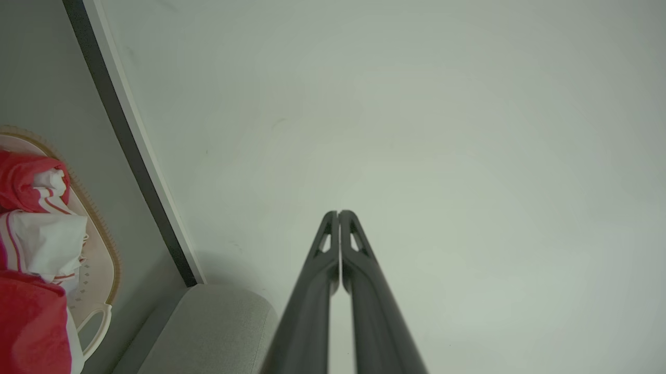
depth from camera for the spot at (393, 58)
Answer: Somewhere near 471mm.
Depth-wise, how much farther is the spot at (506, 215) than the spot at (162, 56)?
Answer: The spot at (506, 215) sits 173mm further back.
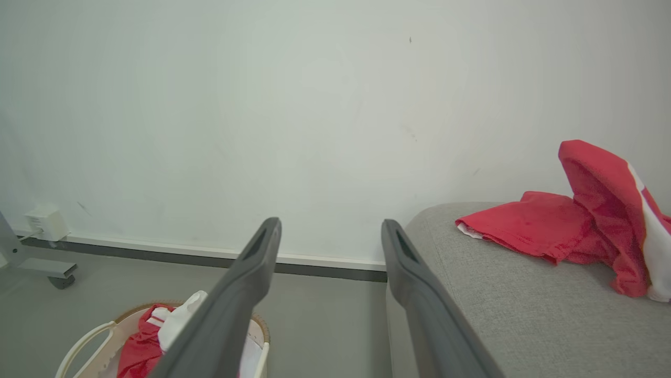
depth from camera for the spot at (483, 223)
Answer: Somewhere near 349mm.
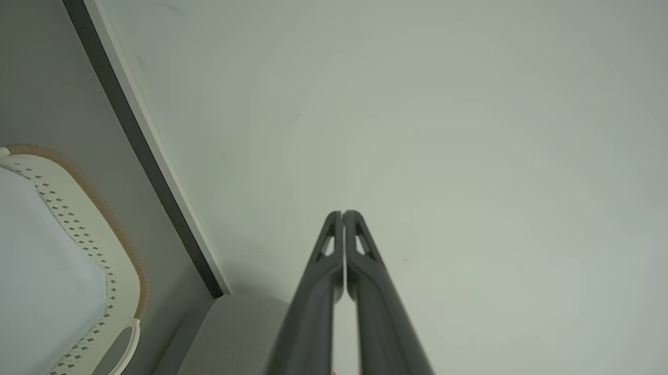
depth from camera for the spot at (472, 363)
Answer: Somewhere near 994mm.
